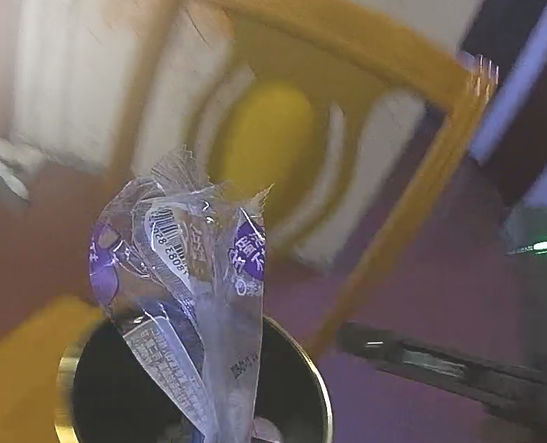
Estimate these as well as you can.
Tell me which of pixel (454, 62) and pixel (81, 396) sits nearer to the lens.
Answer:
pixel (81, 396)
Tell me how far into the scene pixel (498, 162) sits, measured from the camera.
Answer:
124.9 inches
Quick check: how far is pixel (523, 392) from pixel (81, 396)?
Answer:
12.8 inches
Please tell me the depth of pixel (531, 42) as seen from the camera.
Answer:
110.4 inches
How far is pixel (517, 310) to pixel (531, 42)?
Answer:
87.1 inches
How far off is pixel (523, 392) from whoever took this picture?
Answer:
5.7 inches
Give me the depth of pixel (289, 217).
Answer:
21.7 inches
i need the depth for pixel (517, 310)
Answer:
80.3 inches
